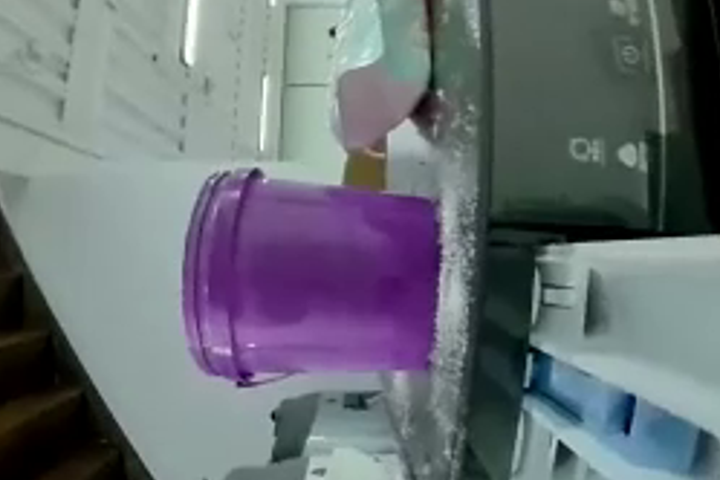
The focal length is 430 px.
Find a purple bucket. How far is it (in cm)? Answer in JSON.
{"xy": [302, 279], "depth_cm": 28.1}
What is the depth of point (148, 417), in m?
1.655
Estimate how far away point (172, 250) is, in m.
1.708
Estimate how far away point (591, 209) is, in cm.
18.9
